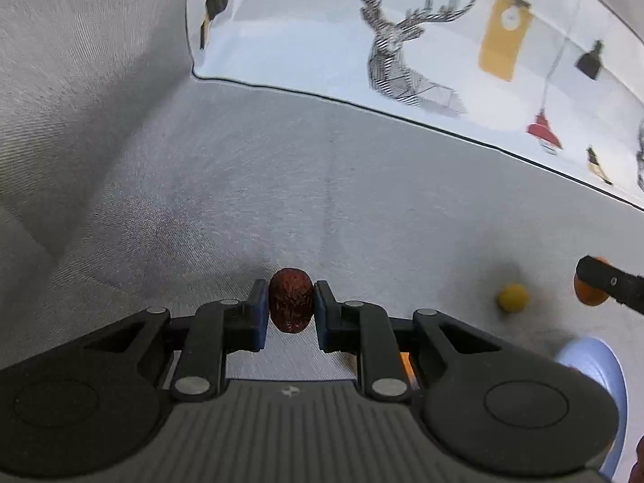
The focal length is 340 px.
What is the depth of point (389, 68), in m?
0.353
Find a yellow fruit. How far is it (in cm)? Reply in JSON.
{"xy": [511, 299], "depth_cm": 23.2}
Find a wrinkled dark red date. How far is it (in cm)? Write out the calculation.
Pixel: (291, 287)
Opposite edges: (291, 268), (291, 333)
Apparent size = 333 - 268 = 65 px
True size: about 2.9 cm
Distance from the camera = focal length * true size / apparent size = 340 * 2.9 / 65 = 15.2 cm
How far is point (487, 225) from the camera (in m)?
0.280
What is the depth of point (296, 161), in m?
0.270
